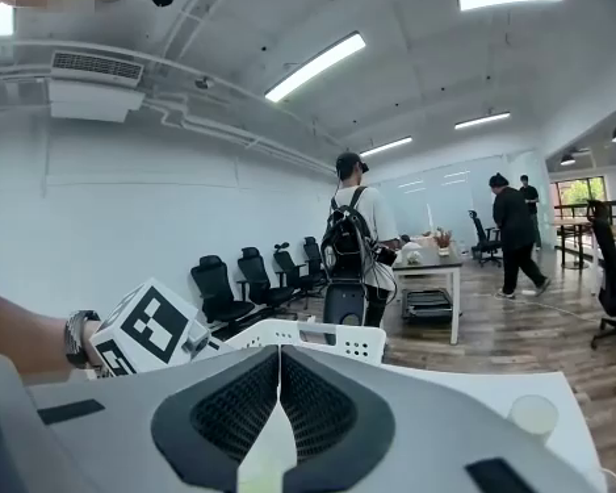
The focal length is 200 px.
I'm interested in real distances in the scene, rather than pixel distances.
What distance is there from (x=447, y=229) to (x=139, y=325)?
554.2 centimetres

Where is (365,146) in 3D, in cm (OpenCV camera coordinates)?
(164.3, -273.2, 513.4)

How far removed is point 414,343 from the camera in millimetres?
1763

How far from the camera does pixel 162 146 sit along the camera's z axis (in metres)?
2.006

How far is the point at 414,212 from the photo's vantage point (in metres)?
4.801

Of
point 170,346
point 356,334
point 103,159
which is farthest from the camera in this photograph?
point 103,159

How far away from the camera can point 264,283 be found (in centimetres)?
279.9

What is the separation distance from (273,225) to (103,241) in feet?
8.450

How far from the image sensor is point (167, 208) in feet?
6.720

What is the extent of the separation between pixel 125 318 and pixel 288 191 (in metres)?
4.001

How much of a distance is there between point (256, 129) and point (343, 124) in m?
2.204

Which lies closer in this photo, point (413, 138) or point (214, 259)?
point (214, 259)

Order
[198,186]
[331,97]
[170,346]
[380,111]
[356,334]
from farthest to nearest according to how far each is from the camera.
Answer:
1. [380,111]
2. [331,97]
3. [198,186]
4. [356,334]
5. [170,346]

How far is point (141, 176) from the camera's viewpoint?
5.877 ft

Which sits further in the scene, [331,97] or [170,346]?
[331,97]

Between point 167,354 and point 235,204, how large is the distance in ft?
9.907

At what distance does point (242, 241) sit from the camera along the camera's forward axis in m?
2.915

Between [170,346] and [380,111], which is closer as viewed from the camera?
[170,346]

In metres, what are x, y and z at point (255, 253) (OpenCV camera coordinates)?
(-0.795, 0.103, 2.946)

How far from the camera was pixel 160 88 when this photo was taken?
1.491 m

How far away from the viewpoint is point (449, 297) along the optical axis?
218.4cm

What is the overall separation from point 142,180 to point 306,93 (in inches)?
115.62

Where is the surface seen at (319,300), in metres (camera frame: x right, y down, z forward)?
(0.220, 0.959, 3.501)
